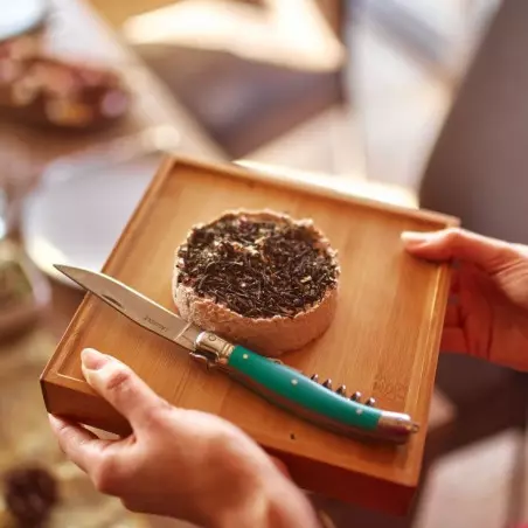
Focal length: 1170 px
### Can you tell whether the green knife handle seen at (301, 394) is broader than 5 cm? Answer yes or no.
no

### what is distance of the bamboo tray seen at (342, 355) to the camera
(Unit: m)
about 0.691 m

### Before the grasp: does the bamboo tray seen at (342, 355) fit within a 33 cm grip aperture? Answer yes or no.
yes

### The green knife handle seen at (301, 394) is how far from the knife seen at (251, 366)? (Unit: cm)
about 3.3 cm

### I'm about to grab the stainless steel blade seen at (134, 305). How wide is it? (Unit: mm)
about 16 mm

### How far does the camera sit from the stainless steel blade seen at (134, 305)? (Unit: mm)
about 684 mm

